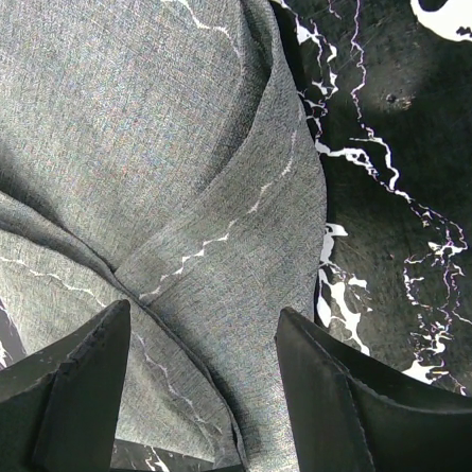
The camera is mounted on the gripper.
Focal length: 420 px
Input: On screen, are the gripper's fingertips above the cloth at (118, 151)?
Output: no
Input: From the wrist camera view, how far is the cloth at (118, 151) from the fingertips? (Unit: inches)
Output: 4 inches
